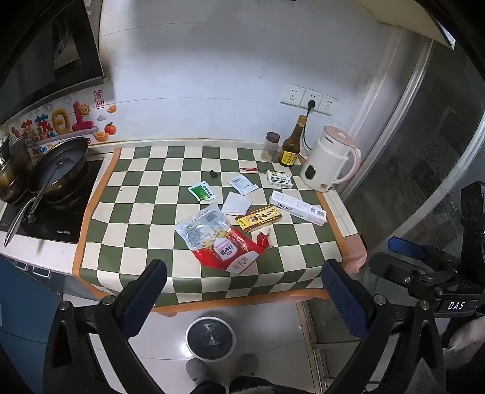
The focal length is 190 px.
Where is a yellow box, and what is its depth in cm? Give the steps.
Position in the image: (259, 218)
Edge pixels: (255, 209), (262, 227)
Size in the image = √((262 − 255)² + (227 − 209)²) = 19 px
Real size ≈ 5.9 cm
Depth = focal length × real size ÷ size in the image = 190 × 5.9 ÷ 19 = 59.0 cm
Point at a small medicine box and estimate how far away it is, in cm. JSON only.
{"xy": [279, 178], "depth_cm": 69.5}
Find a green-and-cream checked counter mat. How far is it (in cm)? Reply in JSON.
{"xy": [145, 242], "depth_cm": 44.9}
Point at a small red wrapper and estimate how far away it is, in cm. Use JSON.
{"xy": [263, 239], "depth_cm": 51.1}
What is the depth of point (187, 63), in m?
0.46
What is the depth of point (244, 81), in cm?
55.5
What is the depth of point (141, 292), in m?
0.08
